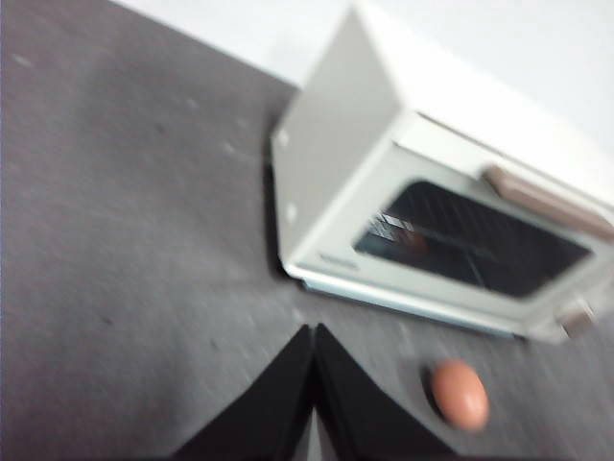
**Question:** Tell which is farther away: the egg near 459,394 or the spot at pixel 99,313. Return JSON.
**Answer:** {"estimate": "egg near 459,394"}

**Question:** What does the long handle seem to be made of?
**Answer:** It looks like it's made of wood.

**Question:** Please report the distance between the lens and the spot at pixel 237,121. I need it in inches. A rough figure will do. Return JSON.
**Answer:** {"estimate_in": 22}

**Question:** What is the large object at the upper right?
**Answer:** A white toaster oven

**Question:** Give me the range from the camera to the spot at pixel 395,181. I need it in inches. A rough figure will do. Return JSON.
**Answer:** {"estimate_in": 12}

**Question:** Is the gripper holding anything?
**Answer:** No, the gripper doesn't appear to be holding anything.

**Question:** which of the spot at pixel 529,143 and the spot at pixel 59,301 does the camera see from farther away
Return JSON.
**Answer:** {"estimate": "spot at pixel 529,143"}

